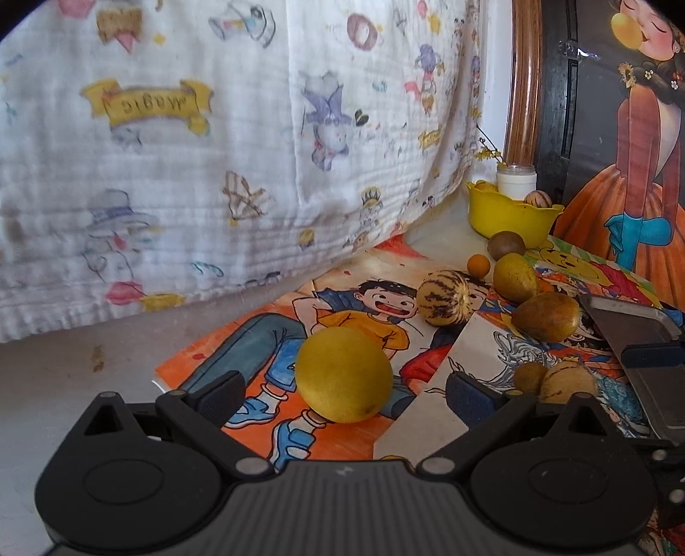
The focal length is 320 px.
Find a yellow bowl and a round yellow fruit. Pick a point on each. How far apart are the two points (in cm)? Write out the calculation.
Yellow bowl: at (510, 218), depth ≈ 49.4 cm
Round yellow fruit: at (343, 374), depth ≈ 16.3 cm
Difference across the image ≈ 34.3 cm
Depth difference = 49.4 - 16.3 = 33.1 cm
Straight-line distance = √(difference across the image² + depth difference²) = √(34.3² + 33.1²) = 47.7 cm
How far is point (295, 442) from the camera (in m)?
0.164
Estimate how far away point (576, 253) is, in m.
0.571
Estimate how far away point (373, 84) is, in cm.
21.7
